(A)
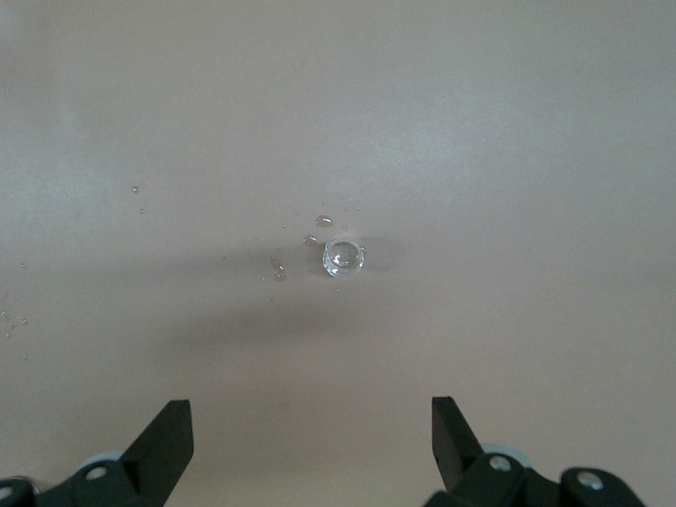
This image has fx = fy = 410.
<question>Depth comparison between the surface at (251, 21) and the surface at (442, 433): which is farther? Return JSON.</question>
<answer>{"value": "surface at (251, 21)"}</answer>
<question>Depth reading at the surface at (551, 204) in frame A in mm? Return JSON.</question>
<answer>{"value_mm": 558}</answer>
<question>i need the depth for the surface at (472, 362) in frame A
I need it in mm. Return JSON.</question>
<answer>{"value_mm": 596}</answer>
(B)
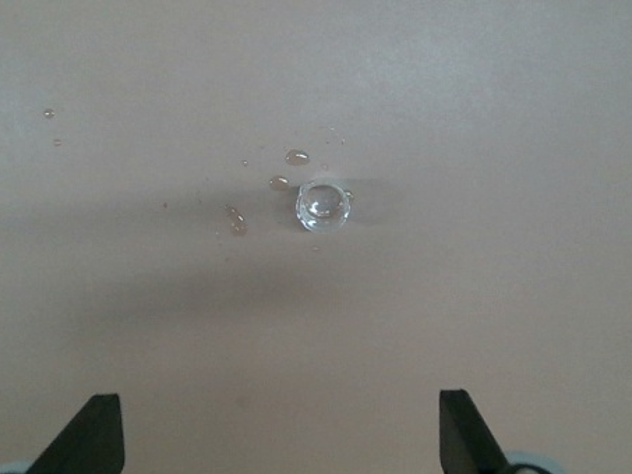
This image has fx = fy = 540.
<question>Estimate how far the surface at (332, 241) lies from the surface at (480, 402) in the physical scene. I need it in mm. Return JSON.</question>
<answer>{"value_mm": 250}</answer>
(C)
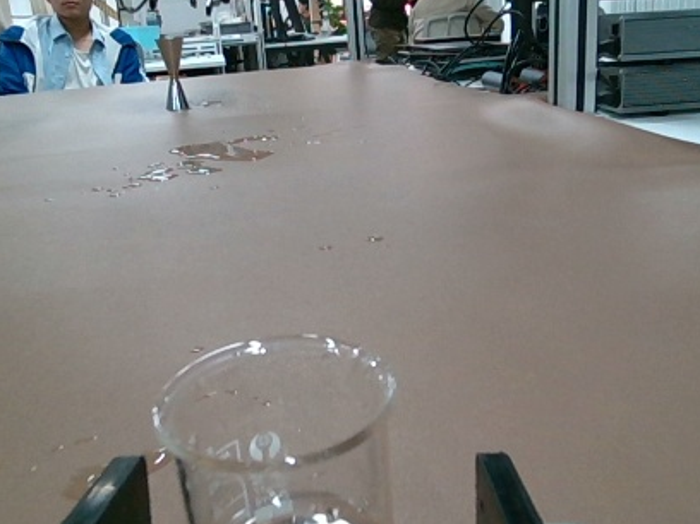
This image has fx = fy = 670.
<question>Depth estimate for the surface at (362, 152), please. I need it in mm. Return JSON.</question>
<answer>{"value_mm": 655}</answer>
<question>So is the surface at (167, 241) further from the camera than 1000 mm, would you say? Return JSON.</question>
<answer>{"value": false}</answer>
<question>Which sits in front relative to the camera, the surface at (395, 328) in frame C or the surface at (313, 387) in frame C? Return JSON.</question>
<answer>{"value": "surface at (313, 387) in frame C"}</answer>
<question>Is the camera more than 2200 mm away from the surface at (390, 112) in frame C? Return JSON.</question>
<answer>{"value": false}</answer>
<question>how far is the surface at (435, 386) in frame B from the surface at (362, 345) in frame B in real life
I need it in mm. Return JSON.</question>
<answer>{"value_mm": 97}</answer>
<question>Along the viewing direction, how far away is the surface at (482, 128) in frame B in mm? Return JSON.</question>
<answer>{"value_mm": 552}</answer>
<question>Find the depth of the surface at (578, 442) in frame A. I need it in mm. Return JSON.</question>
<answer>{"value_mm": 613}</answer>
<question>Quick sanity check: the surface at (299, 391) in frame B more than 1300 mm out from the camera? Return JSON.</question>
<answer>{"value": false}</answer>
